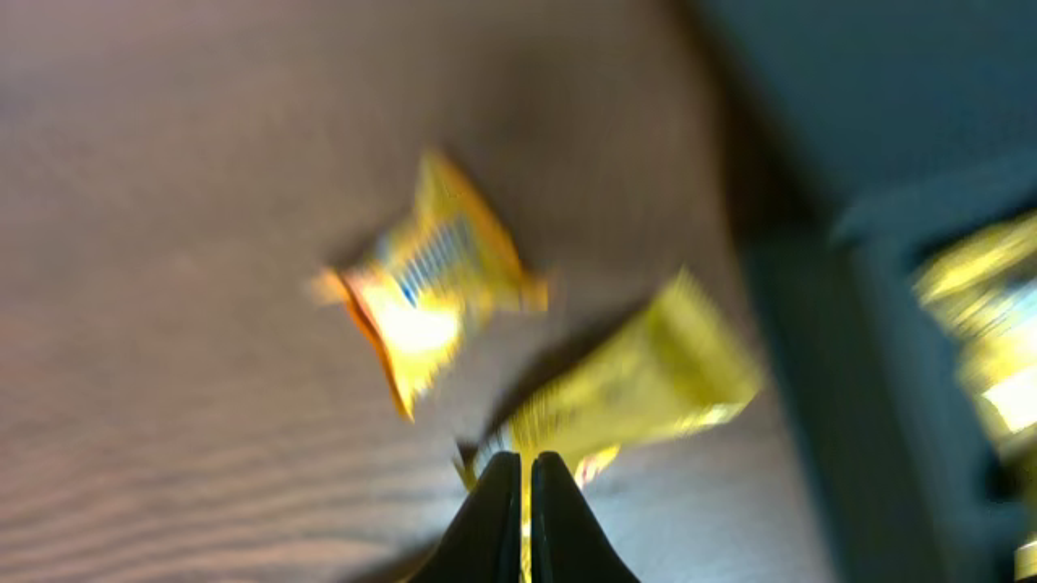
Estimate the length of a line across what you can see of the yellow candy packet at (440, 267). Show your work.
Real size: about 6.4 cm
Endpoints: (364, 332), (497, 221)
Apparent size = sqrt((497 - 364)^2 + (332 - 221)^2) = 173 px
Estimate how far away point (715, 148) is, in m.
0.20
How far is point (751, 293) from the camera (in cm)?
19.9
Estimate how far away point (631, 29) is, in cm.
20.3
